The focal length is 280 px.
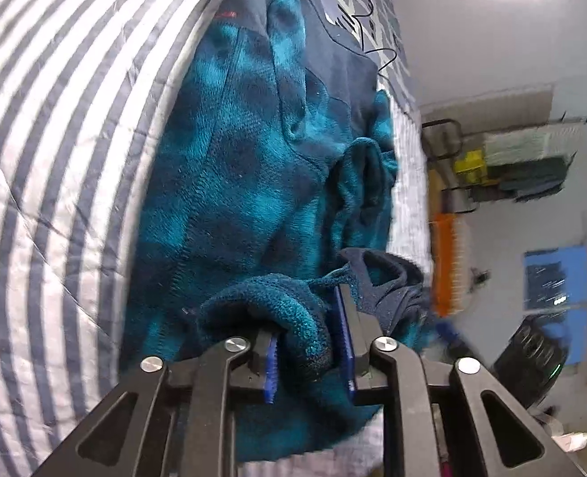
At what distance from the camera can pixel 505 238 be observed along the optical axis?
9.515ft

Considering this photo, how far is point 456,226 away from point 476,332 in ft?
7.56

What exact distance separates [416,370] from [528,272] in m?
4.10

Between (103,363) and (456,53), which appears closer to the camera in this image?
(103,363)

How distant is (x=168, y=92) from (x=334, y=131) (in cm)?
16.3

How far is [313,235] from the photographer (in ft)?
0.71

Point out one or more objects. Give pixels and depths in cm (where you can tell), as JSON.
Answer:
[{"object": "blue-and-white striped quilted bedspread", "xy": [39, 189]}, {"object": "teal-and-navy checked fleece jacket", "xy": [235, 189], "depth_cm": 16.3}]

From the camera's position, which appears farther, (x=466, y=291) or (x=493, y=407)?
(x=466, y=291)

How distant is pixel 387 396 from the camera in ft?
0.21

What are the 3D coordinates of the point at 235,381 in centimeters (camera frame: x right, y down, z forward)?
(-1.7, 4.2, 7.0)

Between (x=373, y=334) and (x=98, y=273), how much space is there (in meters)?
0.14

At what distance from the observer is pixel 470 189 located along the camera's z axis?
260.7cm

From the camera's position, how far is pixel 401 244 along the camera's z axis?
48.7 centimetres

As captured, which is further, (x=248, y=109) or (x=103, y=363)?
(x=248, y=109)

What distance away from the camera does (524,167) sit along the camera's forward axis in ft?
6.20

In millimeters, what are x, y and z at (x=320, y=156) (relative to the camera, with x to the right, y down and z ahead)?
(22, -68, 222)

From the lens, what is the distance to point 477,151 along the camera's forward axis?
2.10 meters

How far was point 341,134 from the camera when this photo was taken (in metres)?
0.26
